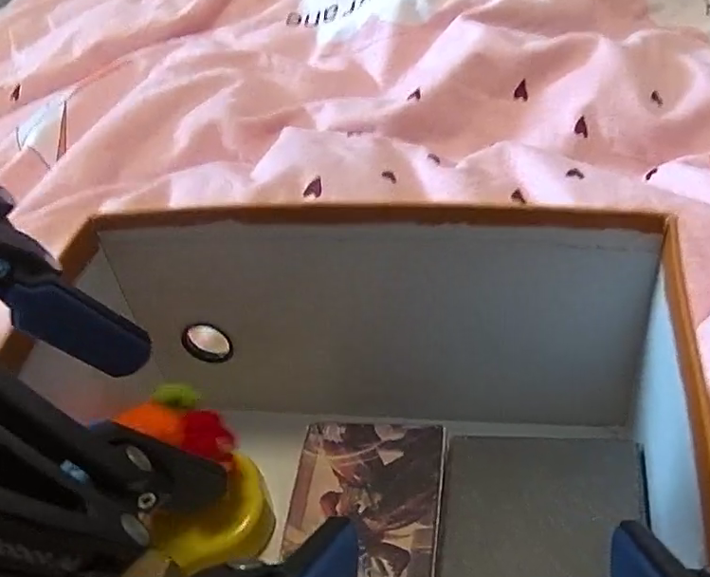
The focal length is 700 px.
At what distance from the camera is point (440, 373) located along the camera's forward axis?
0.288m

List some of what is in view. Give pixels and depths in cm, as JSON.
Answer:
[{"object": "pink duvet", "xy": [593, 85], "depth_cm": 44.8}, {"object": "dark grey box", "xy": [541, 512], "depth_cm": 23.3}, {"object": "picture-printed box", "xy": [370, 494], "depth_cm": 26.2}]

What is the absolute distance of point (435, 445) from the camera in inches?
10.73

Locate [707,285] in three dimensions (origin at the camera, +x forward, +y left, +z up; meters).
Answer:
(0.326, -0.175, 0.004)

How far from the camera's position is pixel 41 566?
0.386 feet

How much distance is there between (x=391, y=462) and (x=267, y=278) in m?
0.085

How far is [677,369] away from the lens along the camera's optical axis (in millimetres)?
195

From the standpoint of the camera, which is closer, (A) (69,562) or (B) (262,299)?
(A) (69,562)

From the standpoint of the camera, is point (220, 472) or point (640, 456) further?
point (640, 456)

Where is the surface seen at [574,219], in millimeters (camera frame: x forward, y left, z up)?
(225, -71, 23)

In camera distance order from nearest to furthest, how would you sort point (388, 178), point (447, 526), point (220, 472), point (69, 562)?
1. point (69, 562)
2. point (220, 472)
3. point (447, 526)
4. point (388, 178)

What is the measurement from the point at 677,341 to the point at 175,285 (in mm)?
189

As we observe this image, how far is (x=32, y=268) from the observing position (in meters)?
0.185

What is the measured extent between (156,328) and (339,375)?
83mm

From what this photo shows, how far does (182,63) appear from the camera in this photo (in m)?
0.520

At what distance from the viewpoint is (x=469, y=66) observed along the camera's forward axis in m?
0.468

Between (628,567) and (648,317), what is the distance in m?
0.150

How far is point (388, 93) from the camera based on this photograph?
1.674 feet
